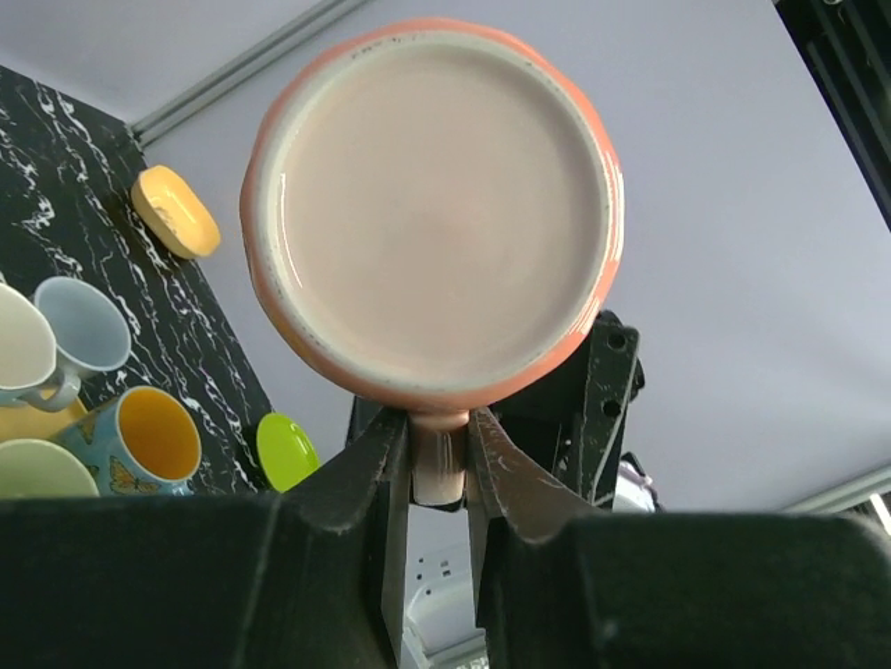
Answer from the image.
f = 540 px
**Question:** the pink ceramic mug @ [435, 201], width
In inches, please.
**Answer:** 3.1 in, roughly.

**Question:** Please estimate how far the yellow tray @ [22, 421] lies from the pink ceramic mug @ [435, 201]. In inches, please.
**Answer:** I get 19.9 in.

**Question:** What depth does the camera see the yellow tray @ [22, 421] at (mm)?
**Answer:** I'd say 455 mm.

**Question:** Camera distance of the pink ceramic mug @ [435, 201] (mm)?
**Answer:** About 112 mm.

